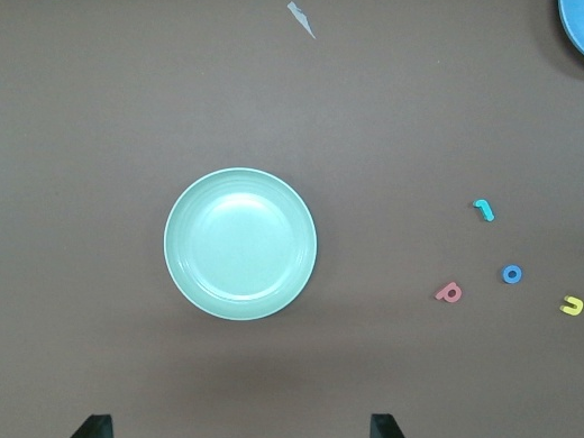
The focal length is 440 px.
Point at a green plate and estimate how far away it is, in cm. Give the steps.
Position in the image: (240, 237)
Opposite edges: (164, 244), (316, 244)
Size in the image = 316 - 164 = 152 px
True size: about 19.6 cm
Depth = focal length * true size / size in the image = 440 * 19.6 / 152 = 56.7 cm
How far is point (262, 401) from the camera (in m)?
0.612
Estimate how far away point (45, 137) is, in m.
0.573
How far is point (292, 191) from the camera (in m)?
0.553
